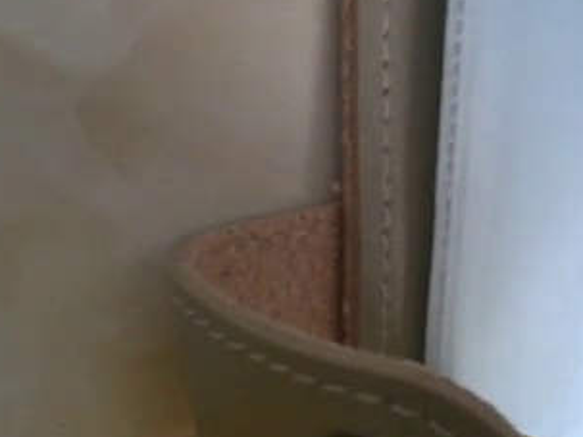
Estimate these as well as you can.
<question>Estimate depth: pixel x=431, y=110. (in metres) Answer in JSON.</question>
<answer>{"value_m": 0.082}</answer>
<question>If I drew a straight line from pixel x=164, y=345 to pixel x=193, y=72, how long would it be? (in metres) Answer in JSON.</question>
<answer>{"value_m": 0.029}</answer>
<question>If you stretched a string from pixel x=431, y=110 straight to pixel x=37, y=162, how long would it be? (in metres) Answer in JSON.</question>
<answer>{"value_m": 0.040}</answer>
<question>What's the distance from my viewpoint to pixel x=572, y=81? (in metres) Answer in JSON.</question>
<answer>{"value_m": 0.082}</answer>
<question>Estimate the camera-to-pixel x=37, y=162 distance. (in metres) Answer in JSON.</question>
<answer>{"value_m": 0.070}</answer>
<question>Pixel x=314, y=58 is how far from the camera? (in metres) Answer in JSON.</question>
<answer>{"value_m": 0.076}</answer>
